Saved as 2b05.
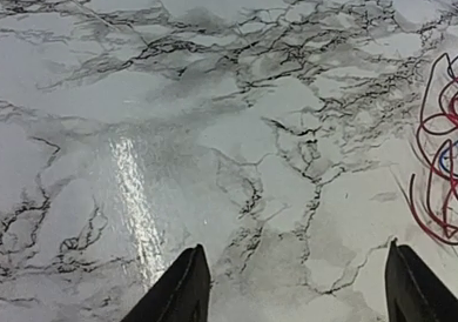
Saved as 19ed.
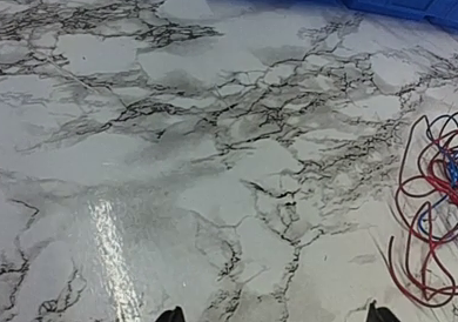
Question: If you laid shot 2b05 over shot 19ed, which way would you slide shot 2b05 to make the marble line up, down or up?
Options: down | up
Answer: down

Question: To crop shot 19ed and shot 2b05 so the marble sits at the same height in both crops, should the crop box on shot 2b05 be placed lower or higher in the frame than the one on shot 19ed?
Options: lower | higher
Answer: higher

